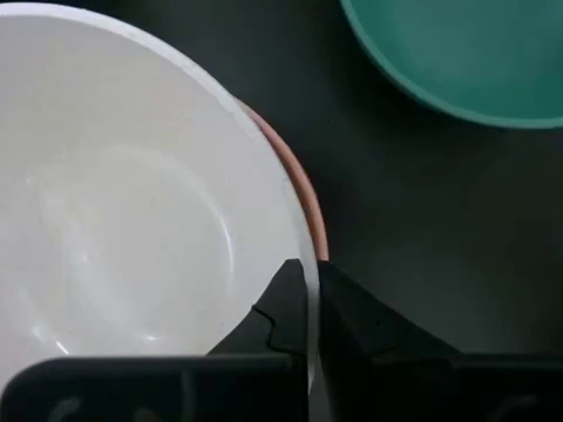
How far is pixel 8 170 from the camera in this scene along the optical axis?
0.443ft

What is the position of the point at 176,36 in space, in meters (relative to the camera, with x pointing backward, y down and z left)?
(-0.221, -0.102, 0.061)

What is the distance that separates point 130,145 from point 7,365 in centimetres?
9.4

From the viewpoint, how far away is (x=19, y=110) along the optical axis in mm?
124

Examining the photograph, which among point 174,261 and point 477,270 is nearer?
point 174,261

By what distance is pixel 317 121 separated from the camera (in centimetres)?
21.8

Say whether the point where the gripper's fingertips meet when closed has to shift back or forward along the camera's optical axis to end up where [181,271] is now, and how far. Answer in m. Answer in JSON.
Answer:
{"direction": "forward", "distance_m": 0.032}

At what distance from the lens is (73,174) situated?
0.141 meters

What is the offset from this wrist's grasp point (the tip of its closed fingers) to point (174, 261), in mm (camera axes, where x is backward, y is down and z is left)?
(-32, -1, 49)

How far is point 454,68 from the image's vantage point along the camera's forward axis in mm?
191

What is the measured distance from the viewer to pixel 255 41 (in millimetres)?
217

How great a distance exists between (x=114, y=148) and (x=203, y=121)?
0.146ft

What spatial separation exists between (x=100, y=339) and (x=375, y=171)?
161 mm

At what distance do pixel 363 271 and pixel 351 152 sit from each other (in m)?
0.069

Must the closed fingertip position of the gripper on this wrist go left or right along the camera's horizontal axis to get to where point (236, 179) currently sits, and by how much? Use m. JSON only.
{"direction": "left", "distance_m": 0.023}

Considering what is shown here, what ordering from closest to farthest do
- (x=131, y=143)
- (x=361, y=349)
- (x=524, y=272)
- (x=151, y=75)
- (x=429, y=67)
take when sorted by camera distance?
(x=361, y=349) < (x=151, y=75) < (x=131, y=143) < (x=429, y=67) < (x=524, y=272)

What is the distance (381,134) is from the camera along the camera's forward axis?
8.46 inches

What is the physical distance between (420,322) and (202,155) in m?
0.169

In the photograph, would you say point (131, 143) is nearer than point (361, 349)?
No

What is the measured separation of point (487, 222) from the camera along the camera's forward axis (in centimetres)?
21.4

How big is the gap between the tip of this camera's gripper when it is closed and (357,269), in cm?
12.1

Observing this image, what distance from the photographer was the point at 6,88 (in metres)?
0.116

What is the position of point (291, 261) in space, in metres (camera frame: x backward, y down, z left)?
(-0.101, 0.014, -0.003)

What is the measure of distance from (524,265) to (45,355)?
24.0 centimetres

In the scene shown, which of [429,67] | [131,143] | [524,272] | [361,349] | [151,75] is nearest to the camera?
[361,349]

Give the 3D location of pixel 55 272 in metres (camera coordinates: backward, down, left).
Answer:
(-0.145, 0.024, 0.088)

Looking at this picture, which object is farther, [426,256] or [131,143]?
[426,256]
